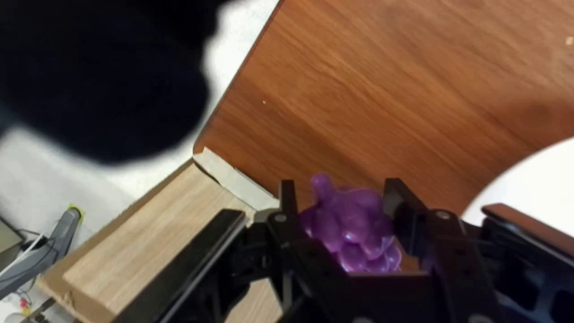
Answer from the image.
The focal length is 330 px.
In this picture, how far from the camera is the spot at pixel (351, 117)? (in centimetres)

Roughly 28.6 cm from the viewpoint.

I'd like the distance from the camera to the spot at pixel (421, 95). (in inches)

It's about 10.4 in away.

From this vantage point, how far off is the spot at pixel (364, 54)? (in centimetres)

Around 26.6 cm.

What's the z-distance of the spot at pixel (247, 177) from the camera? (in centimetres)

Roughly 33.0 cm from the viewpoint.

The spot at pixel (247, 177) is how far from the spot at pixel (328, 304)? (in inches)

The distance is about 10.2 in.

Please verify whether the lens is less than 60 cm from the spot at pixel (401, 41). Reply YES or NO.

YES

